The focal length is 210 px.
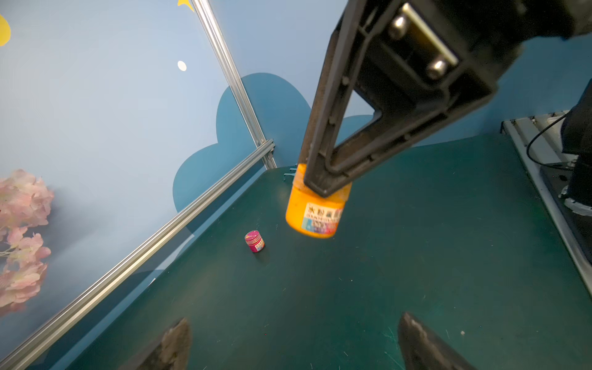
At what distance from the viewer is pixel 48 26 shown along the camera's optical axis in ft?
1.197

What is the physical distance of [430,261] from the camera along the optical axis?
291mm

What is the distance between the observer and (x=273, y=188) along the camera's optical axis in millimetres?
645

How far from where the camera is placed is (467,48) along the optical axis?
64mm

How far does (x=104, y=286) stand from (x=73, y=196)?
0.578 feet

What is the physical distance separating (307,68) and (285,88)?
93mm

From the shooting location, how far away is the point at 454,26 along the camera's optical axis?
62 millimetres

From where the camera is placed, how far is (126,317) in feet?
1.378

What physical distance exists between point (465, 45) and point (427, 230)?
0.328m

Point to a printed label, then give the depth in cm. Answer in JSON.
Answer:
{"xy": [321, 217], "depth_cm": 9.6}

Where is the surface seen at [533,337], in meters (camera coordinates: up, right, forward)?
(-0.120, 0.230, 0.196)

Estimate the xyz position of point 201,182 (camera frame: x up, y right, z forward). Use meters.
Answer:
(0.050, -0.269, 0.619)

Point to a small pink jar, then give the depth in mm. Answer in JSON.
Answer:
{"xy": [254, 241], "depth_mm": 430}

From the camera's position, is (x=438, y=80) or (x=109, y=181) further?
(x=109, y=181)

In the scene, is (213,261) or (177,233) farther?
(177,233)

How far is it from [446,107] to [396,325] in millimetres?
250

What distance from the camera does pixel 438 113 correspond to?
75mm

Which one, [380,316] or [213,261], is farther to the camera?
[213,261]

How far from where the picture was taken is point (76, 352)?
0.400 metres
